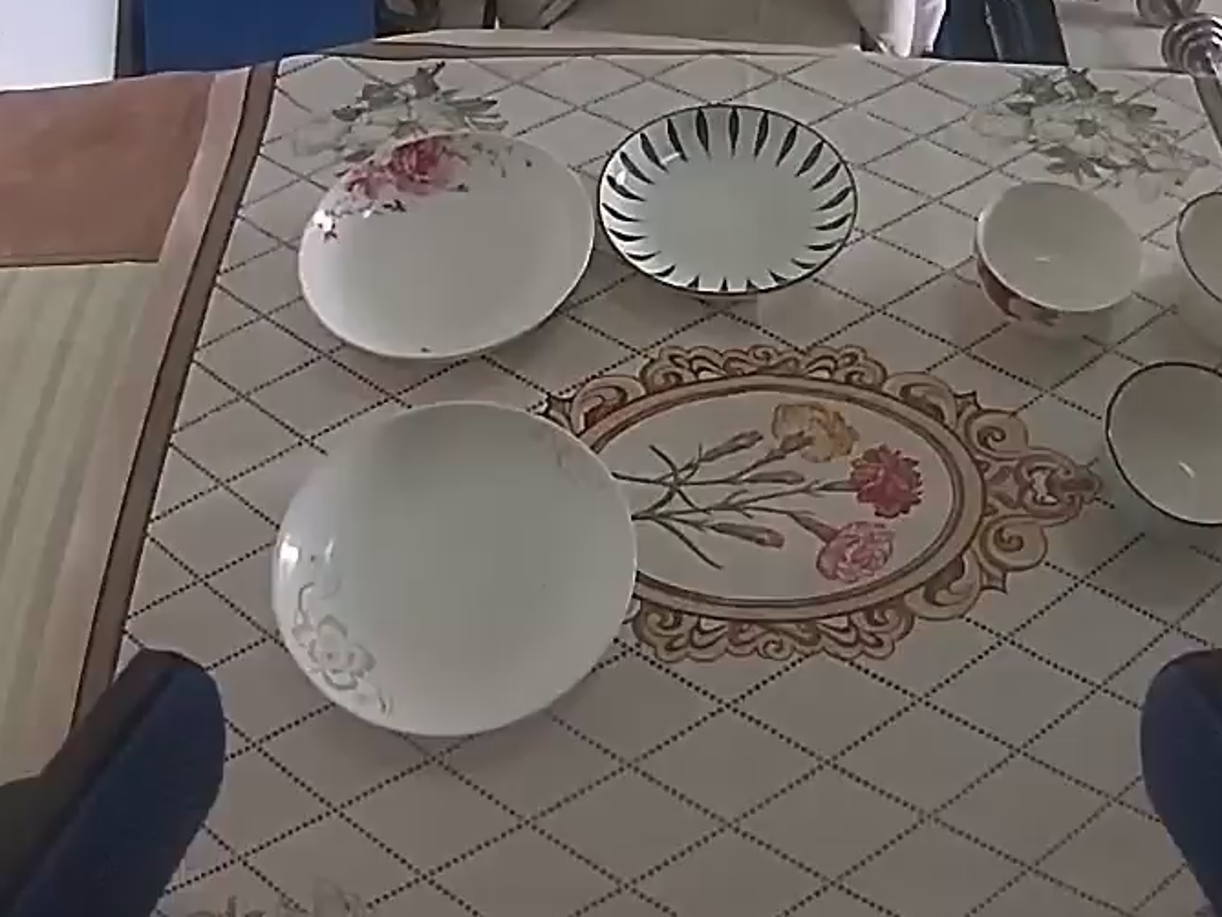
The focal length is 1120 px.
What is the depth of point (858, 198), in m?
0.746
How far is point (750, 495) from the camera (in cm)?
61.6
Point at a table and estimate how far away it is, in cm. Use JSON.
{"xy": [853, 824], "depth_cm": 50.5}
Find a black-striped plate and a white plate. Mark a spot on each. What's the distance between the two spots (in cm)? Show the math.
Black-striped plate: pixel (728, 200), depth: about 74.6 cm
White plate: pixel (456, 560), depth: about 59.3 cm
Gap in the image plane: about 26.3 cm
Depth gap = 74.6 - 59.3 = 15.3 cm
Distance = sqrt(gap in the image plane^2 + depth gap^2) = sqrt(26.3^2 + 15.3^2) = 30.4 cm
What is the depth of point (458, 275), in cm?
71.6
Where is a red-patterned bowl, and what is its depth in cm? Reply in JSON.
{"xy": [1056, 253], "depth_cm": 70.9}
